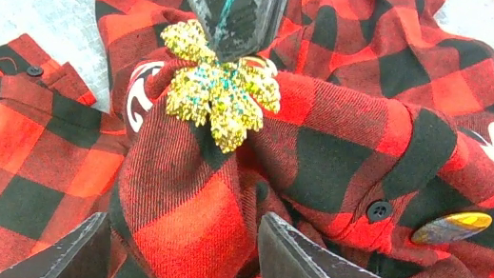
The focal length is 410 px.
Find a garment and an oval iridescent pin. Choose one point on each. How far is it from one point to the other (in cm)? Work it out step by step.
Garment: pixel (421, 133), depth ≈ 17.6 cm
Oval iridescent pin: pixel (452, 228), depth ≈ 22.0 cm
Offset in the image plane ≈ 6.3 cm
Depth offset = 22.0 − 17.6 = 4.4 cm
Total distance = √(offset in the image plane² + depth offset²) = √(6.3² + 4.4²) = 7.7 cm
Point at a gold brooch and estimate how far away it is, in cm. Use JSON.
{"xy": [219, 91], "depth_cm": 12.8}
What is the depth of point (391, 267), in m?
0.23
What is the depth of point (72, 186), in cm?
28.6
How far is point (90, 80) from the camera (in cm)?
34.0
